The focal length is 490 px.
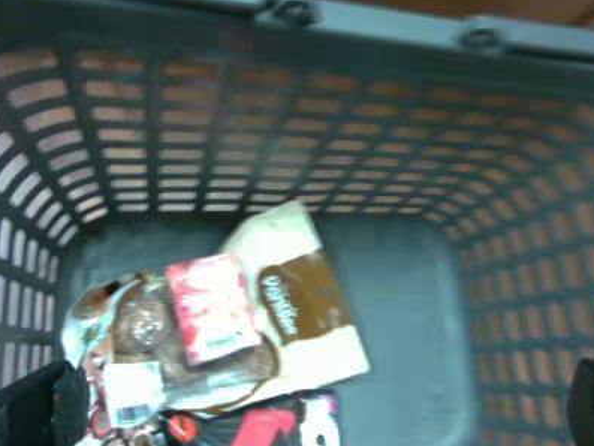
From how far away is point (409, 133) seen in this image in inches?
12.59

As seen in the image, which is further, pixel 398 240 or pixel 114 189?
pixel 398 240

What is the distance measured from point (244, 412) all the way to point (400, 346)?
0.15m

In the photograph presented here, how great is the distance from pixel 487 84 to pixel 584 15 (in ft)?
1.19

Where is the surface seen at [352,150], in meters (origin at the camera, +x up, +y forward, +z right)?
(0.051, 0.336, 0.039)

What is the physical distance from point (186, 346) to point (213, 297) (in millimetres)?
43

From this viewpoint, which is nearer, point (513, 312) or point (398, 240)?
point (513, 312)

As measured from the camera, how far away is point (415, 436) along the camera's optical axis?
16.92 inches

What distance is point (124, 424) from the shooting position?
14.22 inches

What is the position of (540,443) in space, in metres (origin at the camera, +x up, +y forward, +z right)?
(-0.172, 0.367, 0.190)

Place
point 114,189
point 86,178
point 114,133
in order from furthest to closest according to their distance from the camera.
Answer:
point 114,189, point 86,178, point 114,133

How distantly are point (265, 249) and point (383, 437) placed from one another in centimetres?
19.8

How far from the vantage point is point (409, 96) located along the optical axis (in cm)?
27.4

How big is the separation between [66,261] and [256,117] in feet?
0.67

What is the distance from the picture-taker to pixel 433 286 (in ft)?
1.55

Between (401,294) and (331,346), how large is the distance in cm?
10.1

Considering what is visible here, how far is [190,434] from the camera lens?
0.35 metres

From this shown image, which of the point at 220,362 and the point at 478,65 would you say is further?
the point at 220,362

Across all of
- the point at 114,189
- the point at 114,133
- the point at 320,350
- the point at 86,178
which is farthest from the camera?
the point at 320,350

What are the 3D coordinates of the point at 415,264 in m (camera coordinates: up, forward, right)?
(-0.040, 0.474, 0.117)

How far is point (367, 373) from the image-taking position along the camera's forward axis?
1.423 ft

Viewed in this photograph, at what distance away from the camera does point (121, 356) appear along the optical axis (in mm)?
358

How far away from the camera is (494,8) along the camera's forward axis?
19.59 inches
